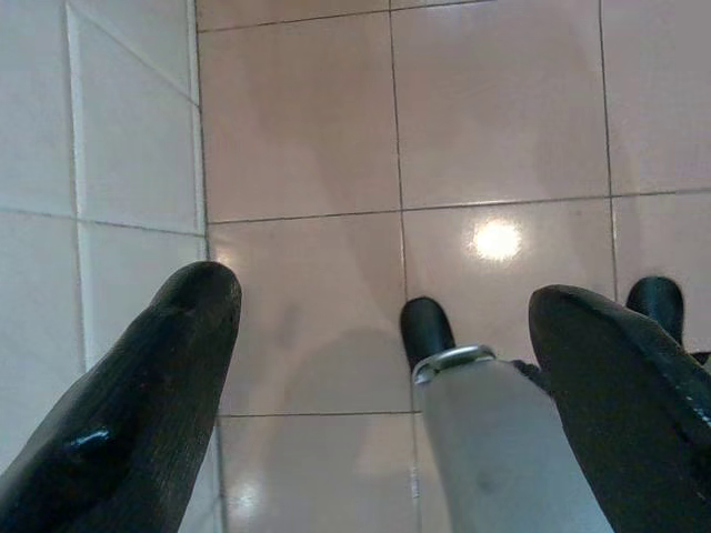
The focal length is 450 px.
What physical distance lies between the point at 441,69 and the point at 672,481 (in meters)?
0.643

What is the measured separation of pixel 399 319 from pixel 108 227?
38.1cm

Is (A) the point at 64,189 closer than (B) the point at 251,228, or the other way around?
(A) the point at 64,189

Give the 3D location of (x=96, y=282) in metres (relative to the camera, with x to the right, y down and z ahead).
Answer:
(-0.254, 0.017, 0.437)

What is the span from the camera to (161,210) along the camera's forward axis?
562 millimetres

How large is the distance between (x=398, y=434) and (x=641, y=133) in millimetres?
528

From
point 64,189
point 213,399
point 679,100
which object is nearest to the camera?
point 213,399

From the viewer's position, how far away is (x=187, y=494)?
0.260ft

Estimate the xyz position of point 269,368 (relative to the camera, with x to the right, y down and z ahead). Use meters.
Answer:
(-0.132, 0.152, 0.671)

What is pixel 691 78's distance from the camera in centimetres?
59.4

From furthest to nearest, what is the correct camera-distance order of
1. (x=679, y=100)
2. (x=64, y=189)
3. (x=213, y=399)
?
1. (x=679, y=100)
2. (x=64, y=189)
3. (x=213, y=399)

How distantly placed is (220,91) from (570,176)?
0.509 meters

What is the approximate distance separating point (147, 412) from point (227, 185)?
64.2 centimetres

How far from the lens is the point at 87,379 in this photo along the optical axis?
6.4 cm

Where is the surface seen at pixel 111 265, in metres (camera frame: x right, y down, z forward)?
(-0.252, 0.001, 0.462)

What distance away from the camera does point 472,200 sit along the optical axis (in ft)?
2.059

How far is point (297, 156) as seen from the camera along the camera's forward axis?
0.654 metres

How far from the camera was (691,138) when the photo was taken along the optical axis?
0.595 metres

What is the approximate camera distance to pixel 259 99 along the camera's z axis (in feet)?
2.158

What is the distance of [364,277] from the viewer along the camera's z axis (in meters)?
0.648

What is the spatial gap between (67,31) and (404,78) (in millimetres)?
398

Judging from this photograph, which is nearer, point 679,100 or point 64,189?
point 64,189

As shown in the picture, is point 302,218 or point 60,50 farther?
point 302,218
